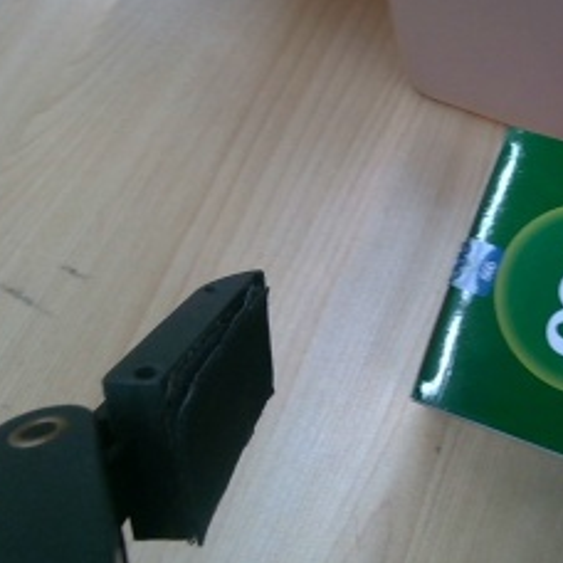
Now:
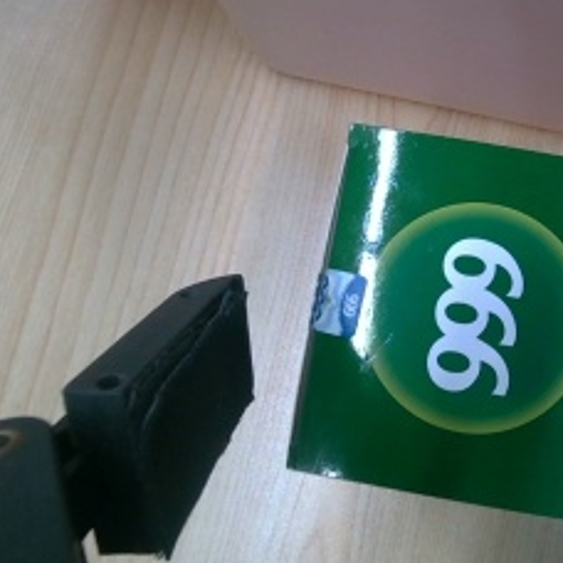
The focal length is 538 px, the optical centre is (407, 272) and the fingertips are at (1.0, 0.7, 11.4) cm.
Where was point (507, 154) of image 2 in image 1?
out of view
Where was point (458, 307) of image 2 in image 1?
out of view
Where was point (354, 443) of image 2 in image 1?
[473, 385]
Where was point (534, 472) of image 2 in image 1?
out of view
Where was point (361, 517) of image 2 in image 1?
[431, 494]
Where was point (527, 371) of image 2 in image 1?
out of view
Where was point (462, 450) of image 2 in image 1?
out of view
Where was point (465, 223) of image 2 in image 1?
out of view
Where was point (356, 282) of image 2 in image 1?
[495, 253]
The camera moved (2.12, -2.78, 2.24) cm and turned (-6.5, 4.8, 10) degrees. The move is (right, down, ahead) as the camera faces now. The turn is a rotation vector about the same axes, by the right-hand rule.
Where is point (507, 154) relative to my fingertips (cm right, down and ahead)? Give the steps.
Match in image 1: out of view, so can't triangulate
Depth by eye ≈ 13.1 cm
Right of the camera = (x − centre x) × depth / focal length = (507 − 407) × 13.1 / 538 = 2.4 cm
Down from the camera = (y − centre y) × depth / focal length = (154 − 272) × 13.1 / 538 = -2.9 cm
Offset = (right, down, depth) − fingertips = (2.4, -2.9, 13.1) − (1.0, 0.7, 11.4) = (1.4, -3.6, 1.7) cm
Is that point where the fingertips would close? no
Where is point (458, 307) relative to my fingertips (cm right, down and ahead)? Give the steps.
Match in image 1: out of view, so can't triangulate
Depth by eye ≈ 12.6 cm
Right of the camera = (x − centre x) × depth / focal length = (458 − 407) × 12.6 / 538 = 1.2 cm
Down from the camera = (y − centre y) × depth / focal length = (307 − 272) × 12.6 / 538 = 0.8 cm
Offset = (right, down, depth) − fingertips = (1.2, 0.8, 12.6) − (1.0, 0.7, 11.4) = (0.2, 0.1, 1.2) cm
Is that point where the fingertips would close? maybe
